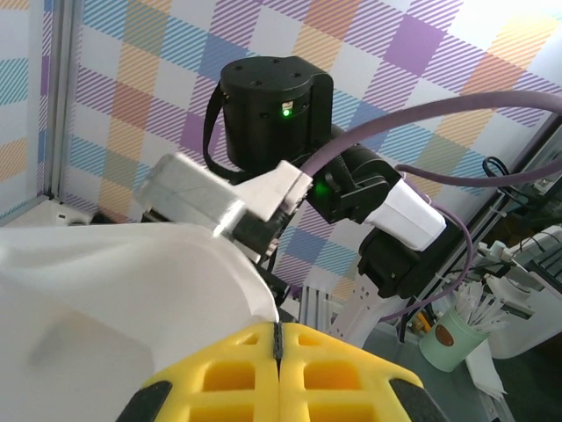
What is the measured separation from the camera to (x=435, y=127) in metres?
0.780

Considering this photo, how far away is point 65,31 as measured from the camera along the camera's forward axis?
72.3 centimetres

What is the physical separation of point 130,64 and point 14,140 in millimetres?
299

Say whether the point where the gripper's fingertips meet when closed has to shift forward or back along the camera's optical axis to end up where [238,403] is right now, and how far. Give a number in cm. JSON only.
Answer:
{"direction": "back", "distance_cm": 3.6}

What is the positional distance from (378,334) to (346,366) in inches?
35.97

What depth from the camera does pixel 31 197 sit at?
0.872 meters

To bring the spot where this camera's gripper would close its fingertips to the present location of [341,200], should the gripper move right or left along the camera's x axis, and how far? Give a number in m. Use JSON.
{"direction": "right", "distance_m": 0.048}

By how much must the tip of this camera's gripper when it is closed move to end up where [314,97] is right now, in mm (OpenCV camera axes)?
(24, -109, 130)

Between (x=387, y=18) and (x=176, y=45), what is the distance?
43.9 cm

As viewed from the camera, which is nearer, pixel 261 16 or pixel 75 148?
pixel 261 16

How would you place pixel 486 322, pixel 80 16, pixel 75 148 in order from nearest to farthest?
pixel 486 322
pixel 80 16
pixel 75 148

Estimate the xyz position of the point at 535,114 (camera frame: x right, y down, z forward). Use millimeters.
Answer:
(566, -213, 745)

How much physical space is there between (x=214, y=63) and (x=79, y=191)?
20.53 inches

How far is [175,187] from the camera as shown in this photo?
14.7 cm

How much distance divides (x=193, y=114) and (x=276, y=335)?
79.2 centimetres

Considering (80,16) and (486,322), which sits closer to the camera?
(486,322)

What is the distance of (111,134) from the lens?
33.53 inches

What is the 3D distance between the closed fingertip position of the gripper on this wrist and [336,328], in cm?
52.5

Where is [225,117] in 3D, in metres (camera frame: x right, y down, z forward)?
(-0.032, -0.060, 0.220)

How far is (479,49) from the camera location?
2.242ft

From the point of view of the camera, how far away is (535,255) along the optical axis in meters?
0.534

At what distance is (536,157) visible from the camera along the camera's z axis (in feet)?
2.545

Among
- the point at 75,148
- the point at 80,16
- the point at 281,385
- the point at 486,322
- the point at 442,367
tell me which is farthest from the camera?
the point at 75,148

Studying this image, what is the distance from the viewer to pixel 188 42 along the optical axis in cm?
73.2

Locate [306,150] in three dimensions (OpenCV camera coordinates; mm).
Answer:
(22, -44, 248)

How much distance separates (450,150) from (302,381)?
2.819 feet

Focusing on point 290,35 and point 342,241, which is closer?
point 290,35
